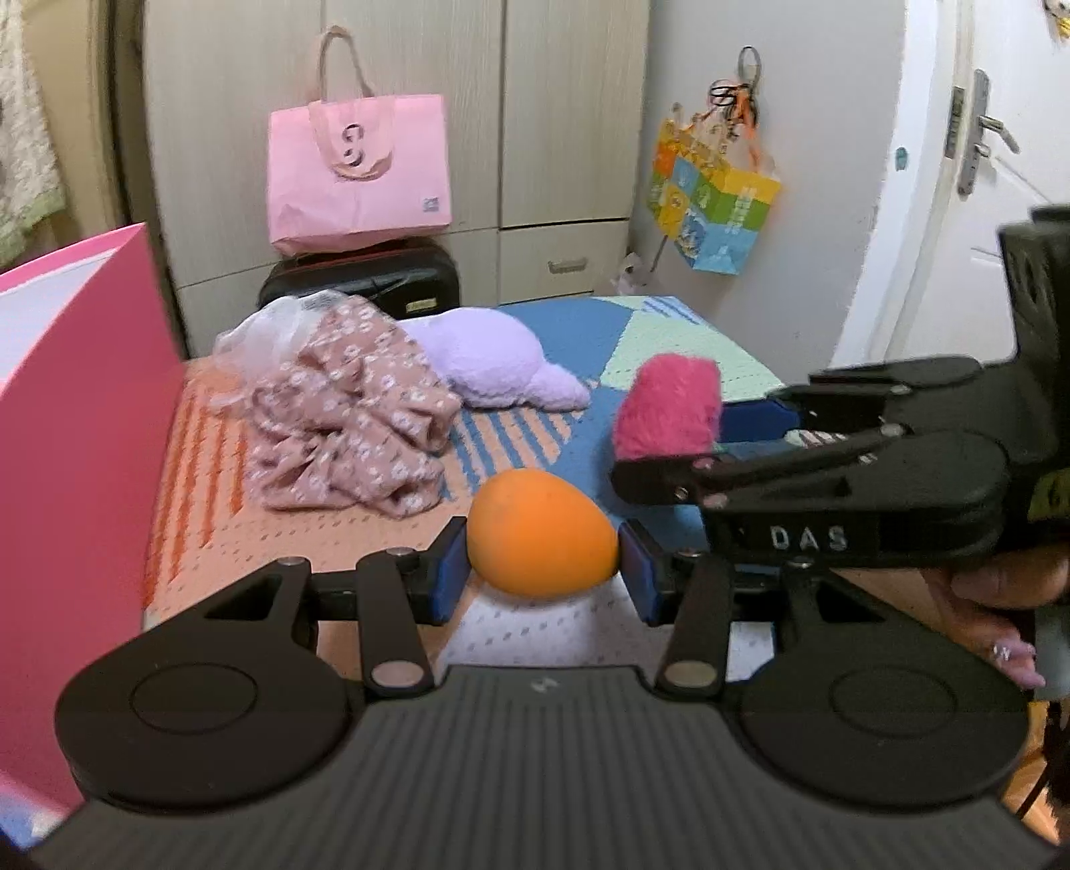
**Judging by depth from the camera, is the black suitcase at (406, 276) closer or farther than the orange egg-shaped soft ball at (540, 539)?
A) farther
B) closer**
A) farther

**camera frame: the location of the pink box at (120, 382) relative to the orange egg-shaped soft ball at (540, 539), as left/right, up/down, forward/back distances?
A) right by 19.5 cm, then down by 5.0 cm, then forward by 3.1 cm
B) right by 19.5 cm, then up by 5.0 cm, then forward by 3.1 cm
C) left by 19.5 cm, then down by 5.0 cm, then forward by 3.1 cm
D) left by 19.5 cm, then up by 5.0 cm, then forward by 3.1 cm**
D) left by 19.5 cm, then up by 5.0 cm, then forward by 3.1 cm

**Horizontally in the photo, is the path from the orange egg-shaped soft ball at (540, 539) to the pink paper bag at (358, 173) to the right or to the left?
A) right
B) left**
B) left

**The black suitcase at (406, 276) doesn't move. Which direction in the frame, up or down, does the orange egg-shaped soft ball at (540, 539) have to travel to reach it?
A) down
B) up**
B) up

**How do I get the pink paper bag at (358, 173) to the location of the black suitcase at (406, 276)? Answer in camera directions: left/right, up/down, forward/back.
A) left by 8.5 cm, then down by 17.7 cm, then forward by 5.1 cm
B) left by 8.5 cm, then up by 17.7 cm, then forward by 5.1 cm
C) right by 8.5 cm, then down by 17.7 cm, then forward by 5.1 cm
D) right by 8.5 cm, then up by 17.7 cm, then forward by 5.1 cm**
C) right by 8.5 cm, then down by 17.7 cm, then forward by 5.1 cm

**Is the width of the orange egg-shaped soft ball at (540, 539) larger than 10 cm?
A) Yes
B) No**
B) No

